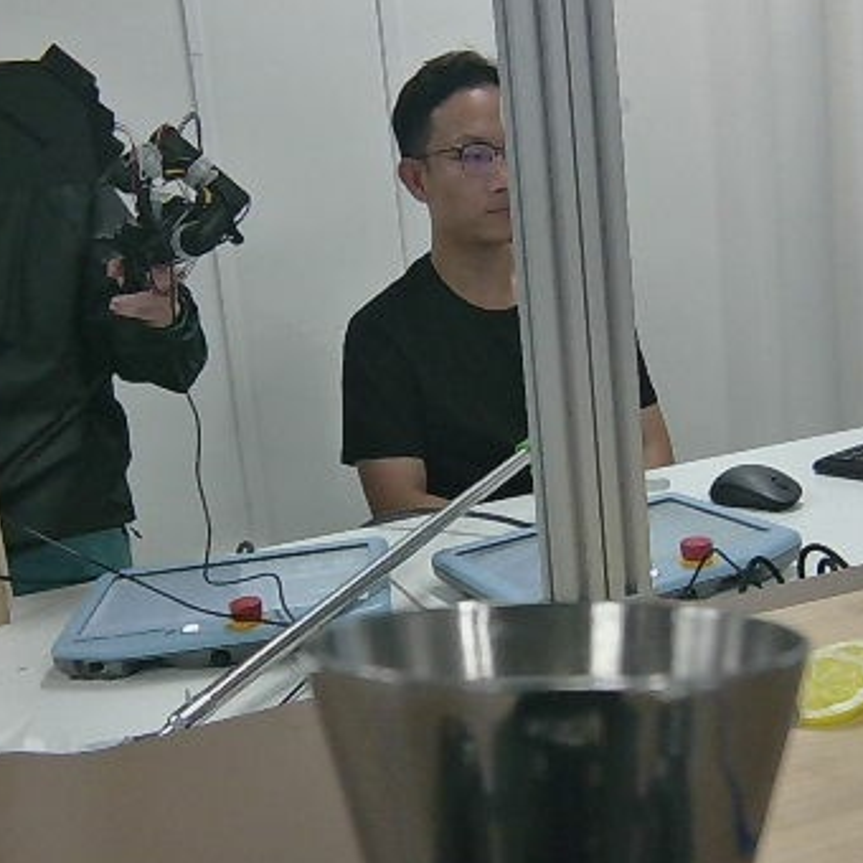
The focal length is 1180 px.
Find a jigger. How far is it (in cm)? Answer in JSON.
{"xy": [557, 765], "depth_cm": 10.0}
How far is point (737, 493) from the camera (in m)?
1.32
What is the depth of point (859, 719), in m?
0.54
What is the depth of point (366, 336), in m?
1.70
